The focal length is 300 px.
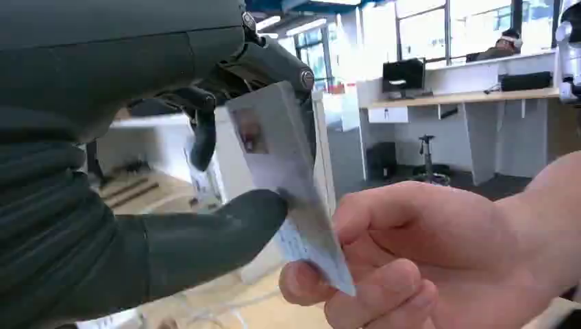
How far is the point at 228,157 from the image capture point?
390 mm
